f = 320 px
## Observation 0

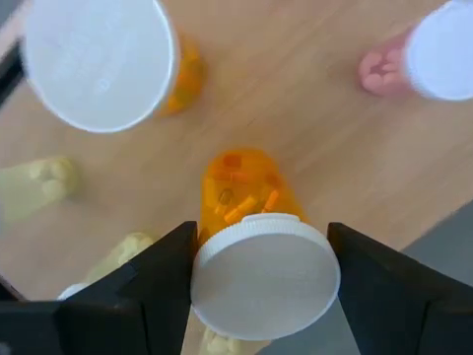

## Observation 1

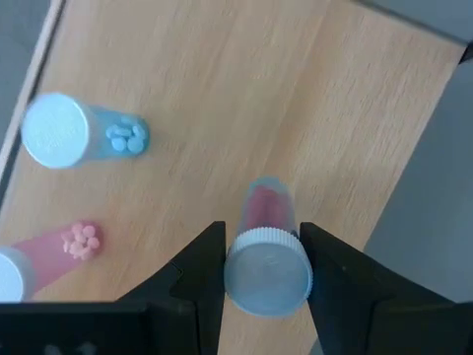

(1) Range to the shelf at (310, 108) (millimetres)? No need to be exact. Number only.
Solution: 160
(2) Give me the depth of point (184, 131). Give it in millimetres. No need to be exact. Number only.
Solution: 169
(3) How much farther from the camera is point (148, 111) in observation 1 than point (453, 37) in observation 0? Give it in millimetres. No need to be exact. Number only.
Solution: 84
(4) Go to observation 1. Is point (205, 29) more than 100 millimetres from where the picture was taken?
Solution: Yep.
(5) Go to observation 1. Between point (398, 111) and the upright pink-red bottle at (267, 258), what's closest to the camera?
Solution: upright pink-red bottle at (267, 258)
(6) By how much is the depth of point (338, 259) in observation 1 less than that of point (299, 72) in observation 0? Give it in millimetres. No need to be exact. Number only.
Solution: 72
